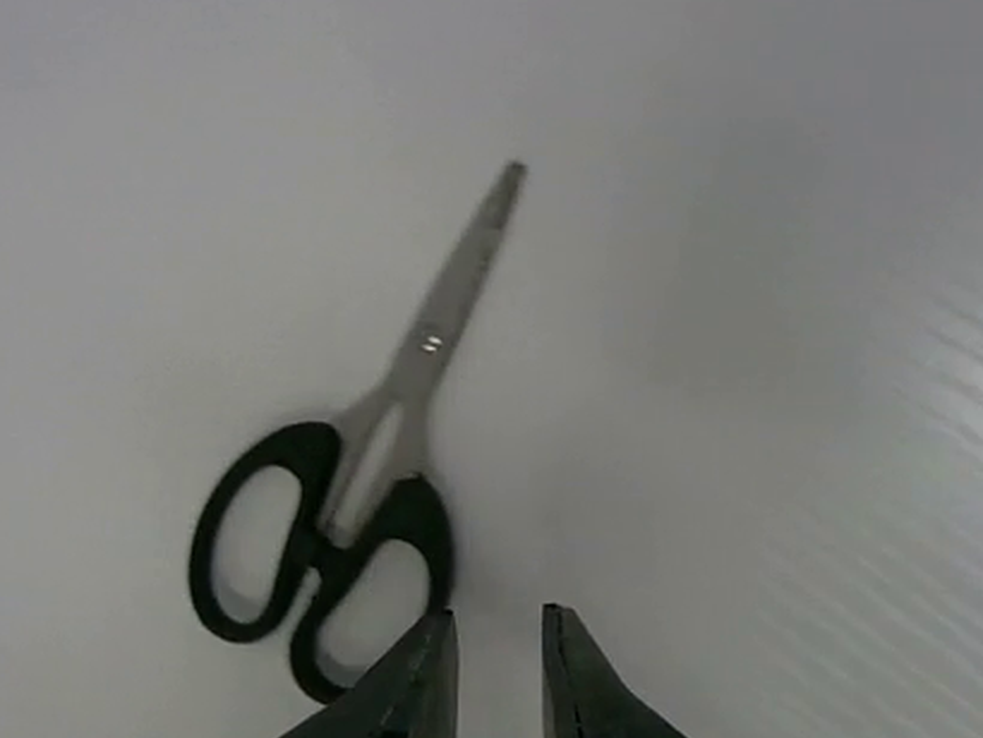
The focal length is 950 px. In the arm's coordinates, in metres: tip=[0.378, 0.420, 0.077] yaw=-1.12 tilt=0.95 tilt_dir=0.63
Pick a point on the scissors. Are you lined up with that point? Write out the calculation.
Scissors: at (401, 511)
Spot straight below the gripper: (563, 612)
Gap right in the image ≈ -0.034 m
Gap up in the image ≈ 0.021 m
Image right, in the arm's axes = (cos(yaw), sin(yaw)) = (cos(-1.12), sin(-1.12)) = (0.436, -0.900)
Image up, in the arm's axes = (-sin(yaw), cos(yaw)) = (0.900, 0.436)
Move = gap right × image right + gap up × image up = -0.034 × (0.436, -0.900) + 0.021 × (0.900, 0.436) = (0.004, 0.040) m
New position = tip + move = (0.378, 0.420) + (0.004, 0.040) = (0.382, 0.460) m
Distance to move = √(0.004² + 0.040²) = 0.040 m
Lined up (within 0.02 m)? 0.040 ≥ 0.02, so no
